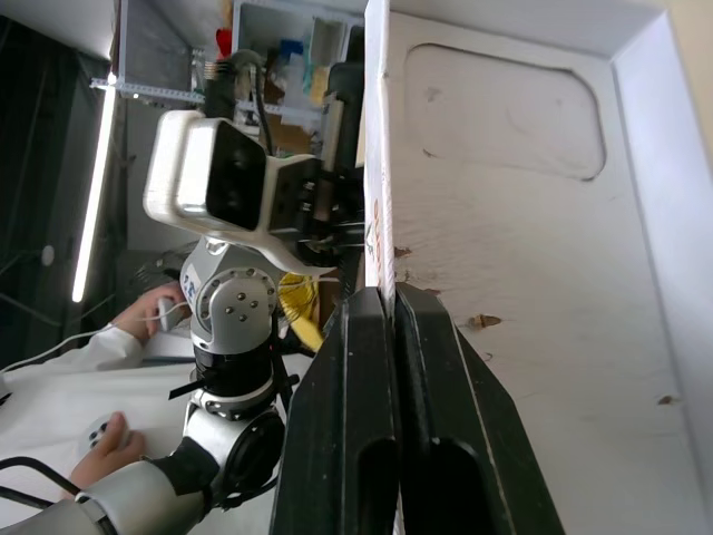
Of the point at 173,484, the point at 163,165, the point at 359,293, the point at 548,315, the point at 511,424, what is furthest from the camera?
the point at 173,484

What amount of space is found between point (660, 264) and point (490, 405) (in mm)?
96

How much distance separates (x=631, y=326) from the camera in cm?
12.1

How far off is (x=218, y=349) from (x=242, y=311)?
30 millimetres

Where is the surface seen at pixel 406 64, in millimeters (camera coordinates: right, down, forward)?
(17, -63, 135)

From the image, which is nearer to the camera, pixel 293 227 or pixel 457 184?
pixel 457 184

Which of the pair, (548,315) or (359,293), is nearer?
(359,293)

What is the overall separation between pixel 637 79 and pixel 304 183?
132mm

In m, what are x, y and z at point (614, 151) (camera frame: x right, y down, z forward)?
(0.087, -0.038, 0.143)

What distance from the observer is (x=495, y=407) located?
6.2 centimetres

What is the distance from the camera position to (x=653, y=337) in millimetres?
121

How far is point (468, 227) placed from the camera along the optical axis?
0.400 ft

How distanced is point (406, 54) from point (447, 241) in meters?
0.061

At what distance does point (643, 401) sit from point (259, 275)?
0.727 feet

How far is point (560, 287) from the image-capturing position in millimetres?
122

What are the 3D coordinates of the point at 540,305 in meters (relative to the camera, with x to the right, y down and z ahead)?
(0.051, 0.011, 0.119)

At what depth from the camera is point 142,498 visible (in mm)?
270

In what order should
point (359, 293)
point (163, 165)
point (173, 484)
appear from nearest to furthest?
1. point (359, 293)
2. point (163, 165)
3. point (173, 484)

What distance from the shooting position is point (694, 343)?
11.5cm

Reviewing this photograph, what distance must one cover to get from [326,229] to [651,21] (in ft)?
0.464

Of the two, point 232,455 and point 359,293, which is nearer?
point 359,293

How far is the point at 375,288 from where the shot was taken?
9.1 centimetres

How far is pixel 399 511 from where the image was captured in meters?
0.062
